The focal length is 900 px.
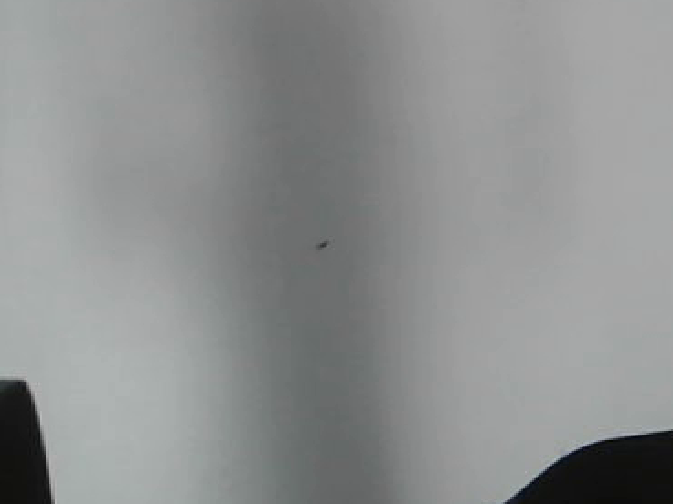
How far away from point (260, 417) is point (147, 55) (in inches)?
4.85

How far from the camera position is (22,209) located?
287 millimetres

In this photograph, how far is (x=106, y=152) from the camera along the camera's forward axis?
0.941 feet

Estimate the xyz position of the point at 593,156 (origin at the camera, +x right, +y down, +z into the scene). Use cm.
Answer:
(8.9, -3.3, 30.6)

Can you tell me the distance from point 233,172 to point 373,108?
50mm

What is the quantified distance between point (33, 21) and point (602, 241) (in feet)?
0.651

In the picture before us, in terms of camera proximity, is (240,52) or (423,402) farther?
(423,402)

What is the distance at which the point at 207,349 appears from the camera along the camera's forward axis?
0.988ft

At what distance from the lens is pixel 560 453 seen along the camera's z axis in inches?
12.71

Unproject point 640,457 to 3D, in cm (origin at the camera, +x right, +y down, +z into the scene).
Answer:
(11.4, 7.7, 33.6)

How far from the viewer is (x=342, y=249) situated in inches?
11.85

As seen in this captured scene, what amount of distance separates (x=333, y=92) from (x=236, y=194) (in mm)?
46

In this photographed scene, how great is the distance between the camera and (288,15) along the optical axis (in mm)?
286

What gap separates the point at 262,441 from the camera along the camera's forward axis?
12.14 inches

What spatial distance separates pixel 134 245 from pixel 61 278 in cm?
2.4

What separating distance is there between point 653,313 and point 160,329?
0.171m

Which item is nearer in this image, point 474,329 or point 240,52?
point 240,52

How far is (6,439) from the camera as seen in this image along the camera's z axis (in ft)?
0.375

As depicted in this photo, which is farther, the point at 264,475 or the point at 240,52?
the point at 264,475

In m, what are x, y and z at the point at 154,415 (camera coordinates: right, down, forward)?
(-0.059, 0.053, 0.303)

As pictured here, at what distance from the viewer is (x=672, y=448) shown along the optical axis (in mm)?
338
